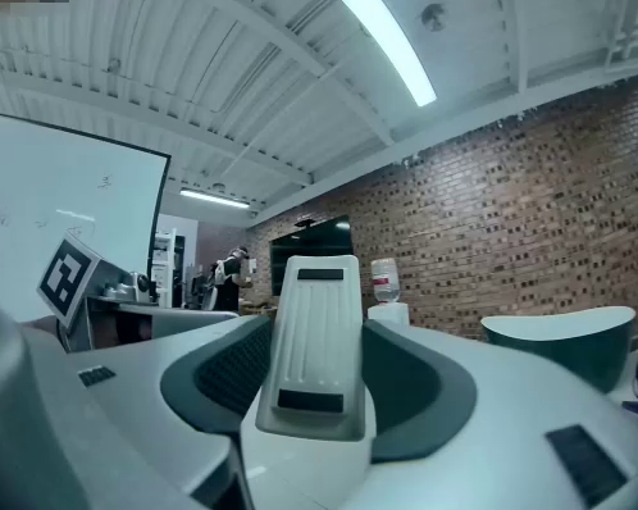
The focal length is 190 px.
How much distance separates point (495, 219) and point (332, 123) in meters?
1.66

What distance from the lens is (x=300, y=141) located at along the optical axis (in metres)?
1.89

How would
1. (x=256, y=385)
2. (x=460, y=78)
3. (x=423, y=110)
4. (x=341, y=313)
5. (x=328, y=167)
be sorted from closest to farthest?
(x=256, y=385), (x=341, y=313), (x=460, y=78), (x=423, y=110), (x=328, y=167)

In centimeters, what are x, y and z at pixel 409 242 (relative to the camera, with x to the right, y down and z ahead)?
(74.3, -8.7, 150.3)

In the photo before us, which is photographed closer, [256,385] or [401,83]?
[256,385]

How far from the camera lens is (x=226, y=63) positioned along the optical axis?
3.028 feet

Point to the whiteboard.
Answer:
[68, 200]

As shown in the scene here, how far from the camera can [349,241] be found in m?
1.47

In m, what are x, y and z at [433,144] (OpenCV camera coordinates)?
(1.048, -0.976, 1.411)

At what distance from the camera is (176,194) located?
2.45 metres

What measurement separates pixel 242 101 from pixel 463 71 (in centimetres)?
190.5

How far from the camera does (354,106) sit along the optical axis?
1279mm

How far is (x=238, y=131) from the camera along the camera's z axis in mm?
1668

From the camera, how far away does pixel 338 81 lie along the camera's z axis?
105.7 cm

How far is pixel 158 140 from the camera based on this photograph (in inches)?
59.57

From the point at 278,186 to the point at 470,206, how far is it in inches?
97.36

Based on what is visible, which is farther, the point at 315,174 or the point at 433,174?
the point at 315,174

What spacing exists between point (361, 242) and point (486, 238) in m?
1.05
